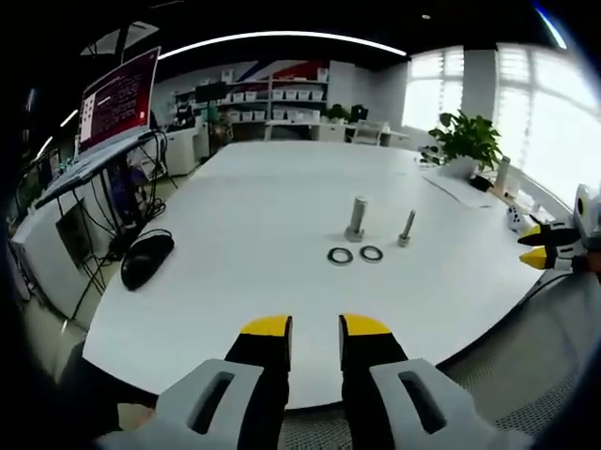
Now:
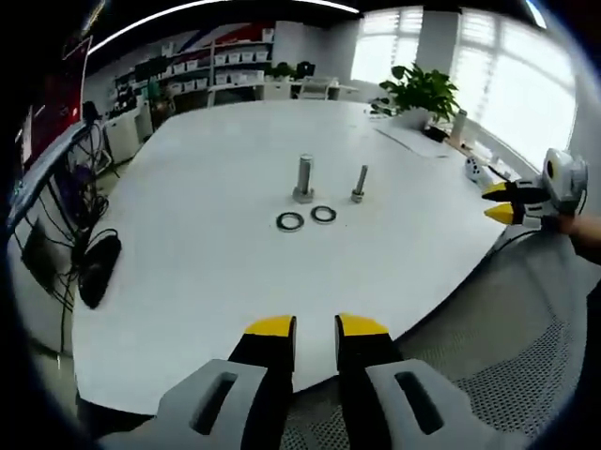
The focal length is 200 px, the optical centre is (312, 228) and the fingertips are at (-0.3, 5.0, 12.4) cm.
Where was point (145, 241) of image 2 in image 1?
[196, 247]
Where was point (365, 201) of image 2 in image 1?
[410, 245]
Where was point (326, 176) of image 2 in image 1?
[376, 219]
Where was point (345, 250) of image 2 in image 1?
[387, 288]
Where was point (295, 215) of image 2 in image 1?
[346, 251]
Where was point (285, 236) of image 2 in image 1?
[333, 269]
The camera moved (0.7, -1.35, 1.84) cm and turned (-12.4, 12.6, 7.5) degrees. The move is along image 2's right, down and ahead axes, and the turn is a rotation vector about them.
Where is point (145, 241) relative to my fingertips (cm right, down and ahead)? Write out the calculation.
In image 1: (196, 247)
Lens distortion: too large to triangulate
Estimated depth: about 20.5 cm
Right of the camera: about -23.3 cm
Down from the camera: about 1.8 cm
From the fingertips = (right, down, depth) - fingertips = (-23.3, 1.8, 20.5) - (-0.3, 5.0, 12.4) = (-23.0, -3.2, 8.1) cm
If I closed now, would that point be between the fingertips? no
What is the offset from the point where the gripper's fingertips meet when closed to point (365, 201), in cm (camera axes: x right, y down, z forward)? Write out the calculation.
In image 1: (410, 245)
Lens distortion: small
Corrected for the turn = (410, 245) rotated by (12.4, -12.6, -7.5) degrees = (359, 192)
Parallax in y = 192 - 201 = -9 px, too small to triangulate
Estimated depth: about 30.8 cm
Right of the camera: about 8.5 cm
Down from the camera: about -4.3 cm
From the fingertips = (right, down, depth) - fingertips = (8.5, -4.3, 30.8) - (-0.3, 5.0, 12.4) = (8.8, -9.3, 18.4) cm
If I closed now, would that point be between the fingertips? no
